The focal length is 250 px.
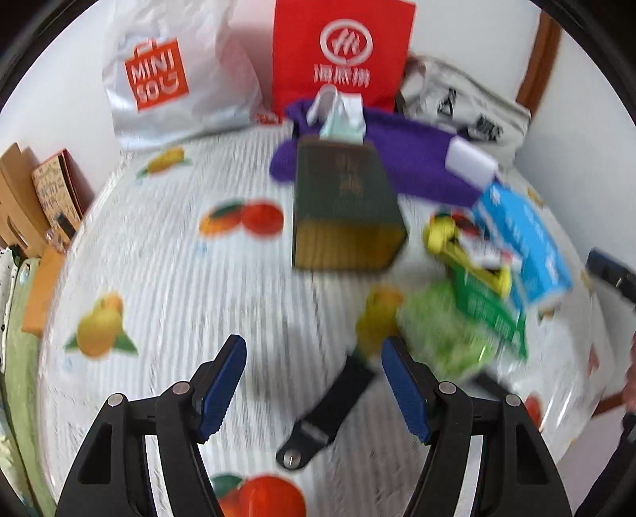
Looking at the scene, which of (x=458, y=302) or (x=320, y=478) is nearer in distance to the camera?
(x=320, y=478)

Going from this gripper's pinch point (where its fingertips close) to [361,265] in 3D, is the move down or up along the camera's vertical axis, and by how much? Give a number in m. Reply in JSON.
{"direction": "up", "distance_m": 0.043}

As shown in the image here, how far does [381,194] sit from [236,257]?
0.128m

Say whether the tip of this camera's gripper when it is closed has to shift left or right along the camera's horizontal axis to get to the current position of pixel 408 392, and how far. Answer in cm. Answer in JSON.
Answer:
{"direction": "right", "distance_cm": 3.5}

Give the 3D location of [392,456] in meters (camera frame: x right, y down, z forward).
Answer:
(0.054, 0.124, 0.128)

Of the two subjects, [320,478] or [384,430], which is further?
[384,430]

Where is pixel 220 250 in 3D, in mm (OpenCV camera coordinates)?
(-83, -23, 205)

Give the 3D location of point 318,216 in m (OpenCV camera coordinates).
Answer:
(0.003, -0.038, 0.152)

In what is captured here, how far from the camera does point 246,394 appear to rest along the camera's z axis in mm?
145

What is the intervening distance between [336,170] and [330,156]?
22mm

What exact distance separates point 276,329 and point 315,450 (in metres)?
0.090

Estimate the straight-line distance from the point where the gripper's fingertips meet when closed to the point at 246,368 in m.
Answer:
0.059

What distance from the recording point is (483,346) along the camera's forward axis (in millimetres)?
139

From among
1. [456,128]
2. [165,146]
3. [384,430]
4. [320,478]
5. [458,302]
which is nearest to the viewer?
[320,478]

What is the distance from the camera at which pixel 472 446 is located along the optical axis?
5.05 inches

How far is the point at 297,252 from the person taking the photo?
0.177 meters

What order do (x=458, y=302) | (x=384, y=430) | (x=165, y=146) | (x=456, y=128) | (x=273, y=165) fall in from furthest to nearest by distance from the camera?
(x=456, y=128), (x=165, y=146), (x=273, y=165), (x=458, y=302), (x=384, y=430)

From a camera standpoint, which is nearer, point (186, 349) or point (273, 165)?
point (186, 349)

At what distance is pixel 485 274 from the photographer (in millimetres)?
188

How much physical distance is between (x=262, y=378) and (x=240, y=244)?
11.8 centimetres

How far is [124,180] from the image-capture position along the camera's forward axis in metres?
0.251

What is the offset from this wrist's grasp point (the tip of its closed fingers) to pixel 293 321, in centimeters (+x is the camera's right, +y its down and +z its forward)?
(-1.5, -0.1, 4.8)

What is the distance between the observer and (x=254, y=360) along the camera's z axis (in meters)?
0.158

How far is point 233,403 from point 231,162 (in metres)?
0.275

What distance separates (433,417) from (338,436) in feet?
0.315

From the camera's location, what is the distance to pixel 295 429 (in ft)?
0.445

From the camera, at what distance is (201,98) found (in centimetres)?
23.8
